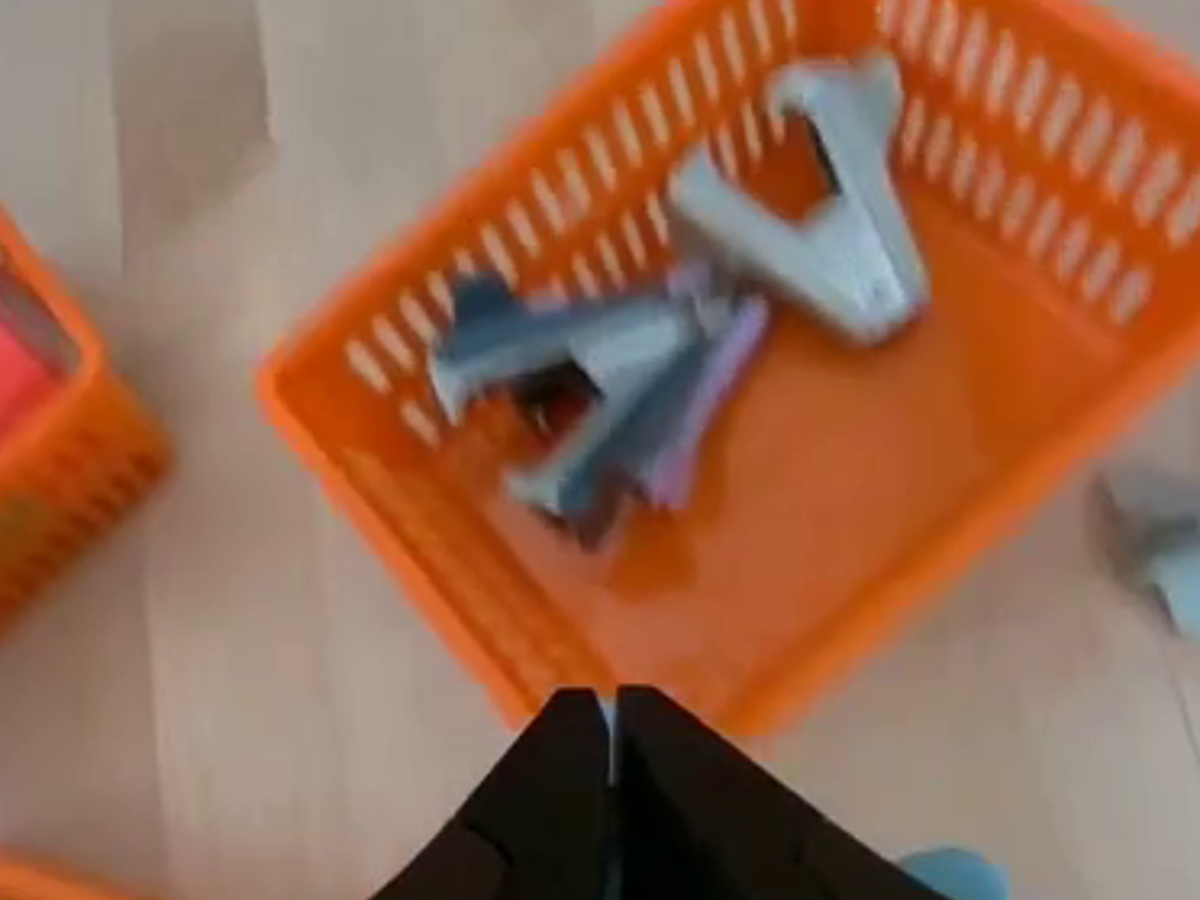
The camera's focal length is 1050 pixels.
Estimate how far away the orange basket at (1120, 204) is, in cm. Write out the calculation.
True size ≈ 15.5 cm
Edges: (436, 622), (1113, 24)
Size in pixels = √((1113 − 436)² + (622 − 24)²) = 903 px
Distance = focal length × true size ÷ size in pixels = 1050 × 15.5 ÷ 903 = 18.0 cm
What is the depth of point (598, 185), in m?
0.22
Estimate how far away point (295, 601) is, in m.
0.25
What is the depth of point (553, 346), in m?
0.21
